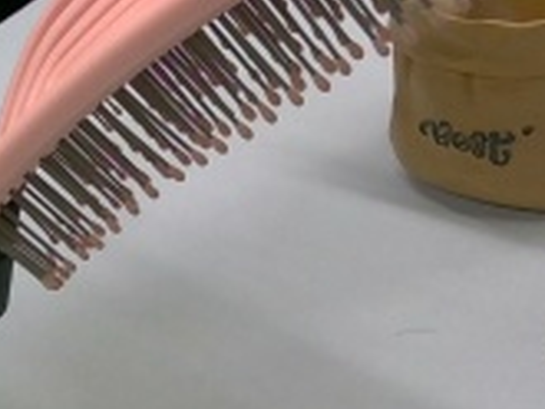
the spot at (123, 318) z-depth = 275 mm.
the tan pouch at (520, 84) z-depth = 229 mm.
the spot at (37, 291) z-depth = 298 mm.
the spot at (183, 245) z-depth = 298 mm.
